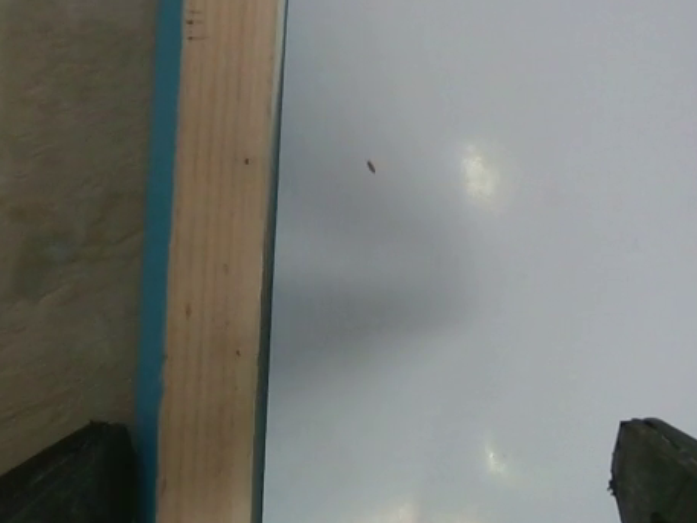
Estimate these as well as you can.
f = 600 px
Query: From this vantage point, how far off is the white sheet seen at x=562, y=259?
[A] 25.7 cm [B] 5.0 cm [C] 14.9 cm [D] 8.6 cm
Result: C
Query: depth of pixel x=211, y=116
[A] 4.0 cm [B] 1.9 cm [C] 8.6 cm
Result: C
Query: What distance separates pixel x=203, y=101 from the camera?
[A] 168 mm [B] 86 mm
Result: B
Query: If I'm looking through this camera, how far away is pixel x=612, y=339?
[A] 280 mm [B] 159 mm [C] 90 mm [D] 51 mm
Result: B
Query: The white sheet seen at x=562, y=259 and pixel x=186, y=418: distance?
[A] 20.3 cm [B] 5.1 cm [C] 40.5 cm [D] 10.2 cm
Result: D
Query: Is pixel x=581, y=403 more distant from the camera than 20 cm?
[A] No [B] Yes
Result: A
